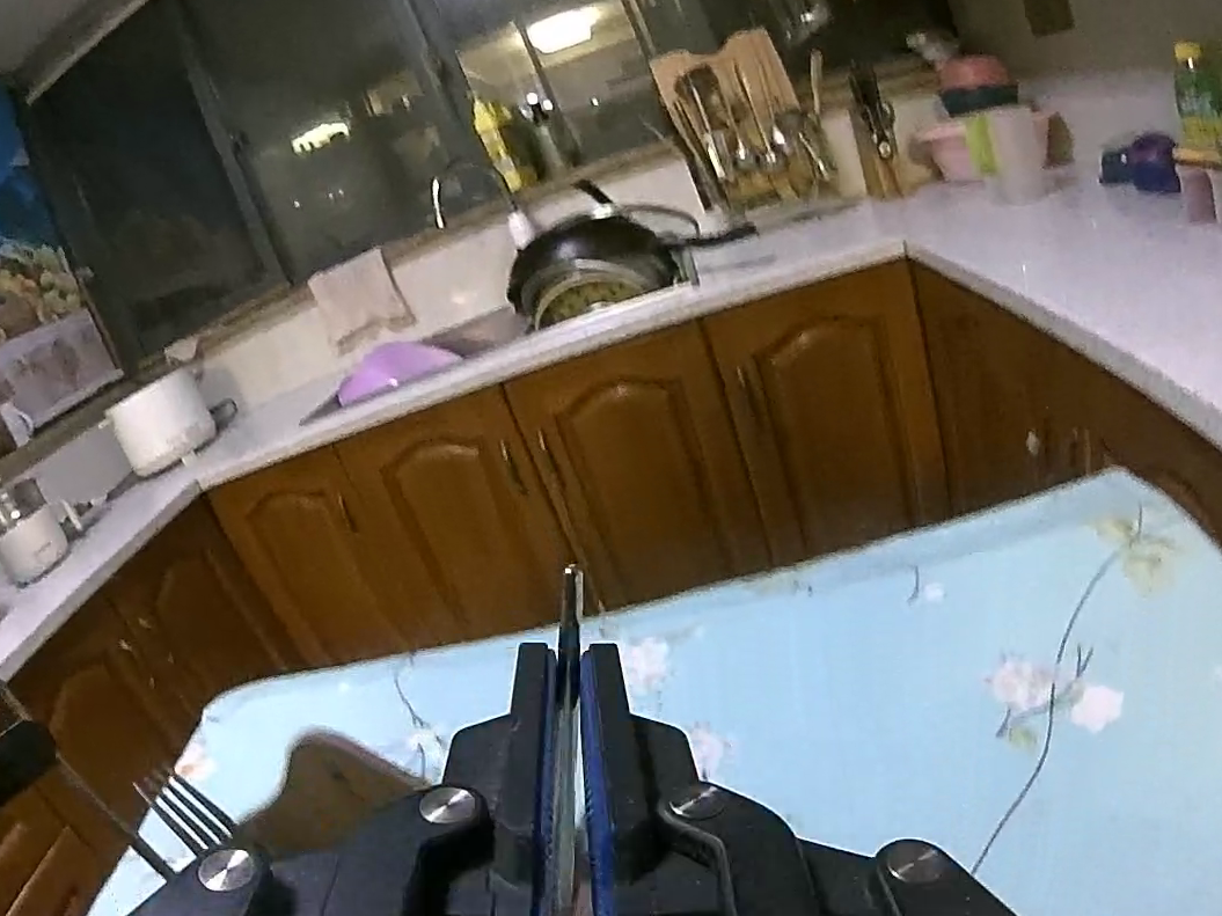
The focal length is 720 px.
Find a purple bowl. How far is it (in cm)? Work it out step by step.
Position in the image: (392, 366)
Endpoints: (340, 384), (439, 347)
Size in the image = sqrt((439 - 340)^2 + (384 - 347)^2) = 106 px
Real size: about 22.2 cm
Distance from the camera = focal length * real size / size in the image = 720 * 22.2 / 106 = 150.8 cm
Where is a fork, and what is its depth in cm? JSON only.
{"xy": [185, 810], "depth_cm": 21.1}
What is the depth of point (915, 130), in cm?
127.5
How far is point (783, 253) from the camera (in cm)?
115.4
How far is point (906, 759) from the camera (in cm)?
29.7
